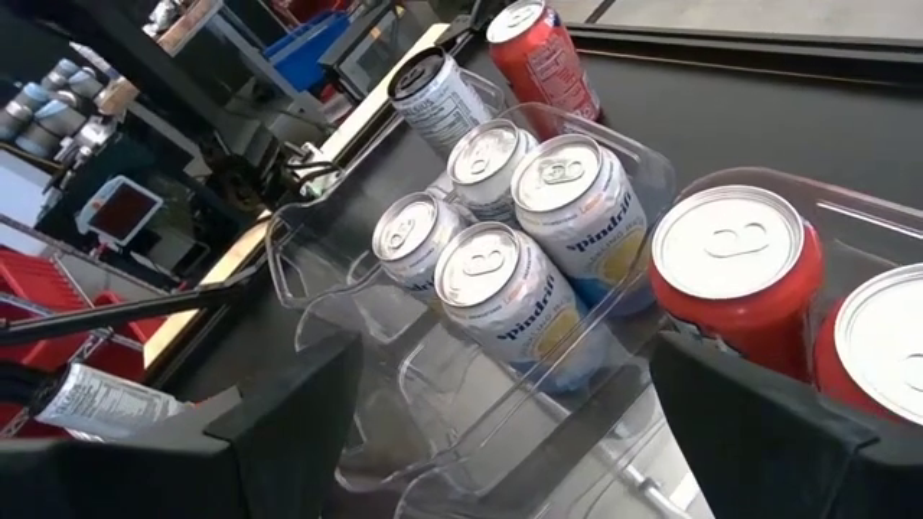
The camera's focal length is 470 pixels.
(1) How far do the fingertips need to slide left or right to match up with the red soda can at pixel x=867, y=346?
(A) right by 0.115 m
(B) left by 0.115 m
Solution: A
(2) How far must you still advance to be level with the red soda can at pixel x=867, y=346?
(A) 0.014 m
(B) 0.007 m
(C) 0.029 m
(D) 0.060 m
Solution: C
